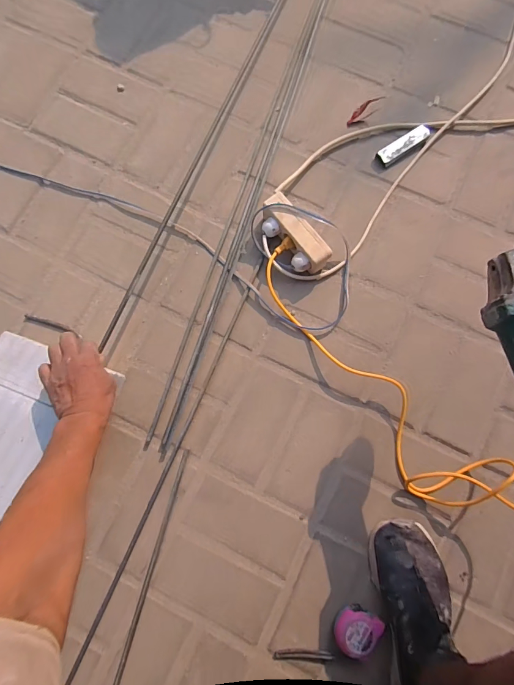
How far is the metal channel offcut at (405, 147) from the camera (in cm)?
73.6
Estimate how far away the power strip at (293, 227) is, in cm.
68.4
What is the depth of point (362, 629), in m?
0.559
